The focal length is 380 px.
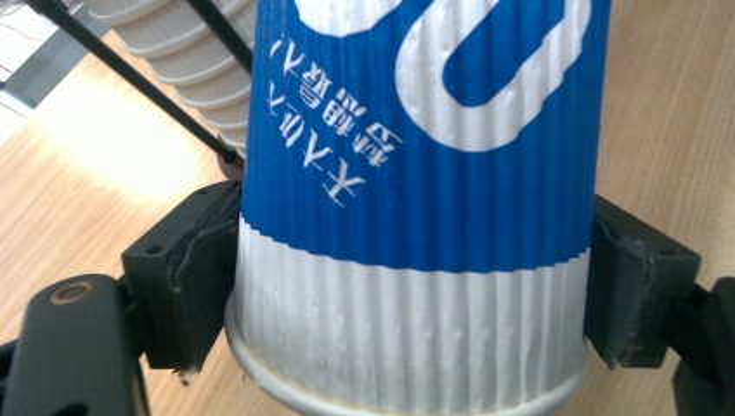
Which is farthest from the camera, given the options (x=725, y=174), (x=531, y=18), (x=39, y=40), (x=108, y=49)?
(x=39, y=40)

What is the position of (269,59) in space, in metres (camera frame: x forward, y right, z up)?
(0.056, -0.015, 0.022)

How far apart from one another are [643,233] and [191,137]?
0.882 ft

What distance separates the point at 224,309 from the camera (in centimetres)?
8.0

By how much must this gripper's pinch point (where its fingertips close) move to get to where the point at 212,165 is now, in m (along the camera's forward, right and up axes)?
(0.127, -0.109, 0.035)

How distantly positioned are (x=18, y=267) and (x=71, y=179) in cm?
7.6

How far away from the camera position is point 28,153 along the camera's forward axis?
1.195 ft

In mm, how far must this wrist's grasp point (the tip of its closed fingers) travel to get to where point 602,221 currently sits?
54

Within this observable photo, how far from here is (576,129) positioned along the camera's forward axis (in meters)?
0.055

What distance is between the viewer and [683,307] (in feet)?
0.201

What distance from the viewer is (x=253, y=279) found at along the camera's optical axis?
65 millimetres

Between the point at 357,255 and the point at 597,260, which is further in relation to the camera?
the point at 597,260

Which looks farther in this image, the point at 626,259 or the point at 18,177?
the point at 18,177

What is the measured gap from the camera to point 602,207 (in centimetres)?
8.1

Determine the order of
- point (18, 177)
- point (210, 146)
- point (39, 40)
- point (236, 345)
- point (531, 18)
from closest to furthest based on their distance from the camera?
point (531, 18), point (236, 345), point (210, 146), point (18, 177), point (39, 40)

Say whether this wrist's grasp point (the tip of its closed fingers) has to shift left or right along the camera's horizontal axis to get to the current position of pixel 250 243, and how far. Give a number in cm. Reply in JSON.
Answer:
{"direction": "left", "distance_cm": 3.0}

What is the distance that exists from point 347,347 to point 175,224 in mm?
43

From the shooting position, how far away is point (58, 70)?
1.428 m

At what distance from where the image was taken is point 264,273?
6.3 cm

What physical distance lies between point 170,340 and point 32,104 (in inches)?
72.47

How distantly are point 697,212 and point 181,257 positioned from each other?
157 millimetres

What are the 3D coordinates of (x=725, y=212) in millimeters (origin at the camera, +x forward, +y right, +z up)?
(123, 118, -1)

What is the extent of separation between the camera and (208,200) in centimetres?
8.5

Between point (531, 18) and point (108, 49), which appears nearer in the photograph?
point (531, 18)

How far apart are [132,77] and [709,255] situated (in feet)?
0.749

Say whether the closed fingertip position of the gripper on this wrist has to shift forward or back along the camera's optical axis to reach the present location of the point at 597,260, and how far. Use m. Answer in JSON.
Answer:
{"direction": "back", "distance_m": 0.039}

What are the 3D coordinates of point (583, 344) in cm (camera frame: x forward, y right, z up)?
(6.8, 3.9, -2.5)
